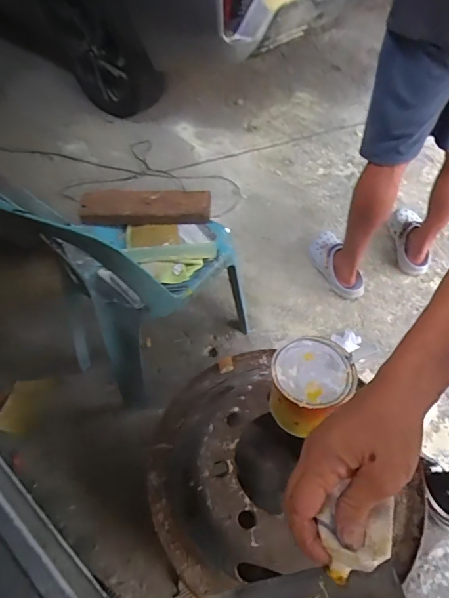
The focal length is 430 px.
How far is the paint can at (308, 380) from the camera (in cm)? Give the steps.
Edge pixels: (304, 336), (304, 438)
Actual size ≈ 21.2 cm
Apparent size = 438 − 336 = 102 px
Depth = focal length × actual size ÷ apparent size = 430 × 21.2 ÷ 102 = 89.4 cm
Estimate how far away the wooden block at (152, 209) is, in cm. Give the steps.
Edge pixels: (79, 207), (210, 207)
Actual size ≈ 35.5 cm
Apparent size = 210 − 79 = 131 px
Depth = focal length × actual size ÷ apparent size = 430 × 35.5 ÷ 131 = 116.5 cm
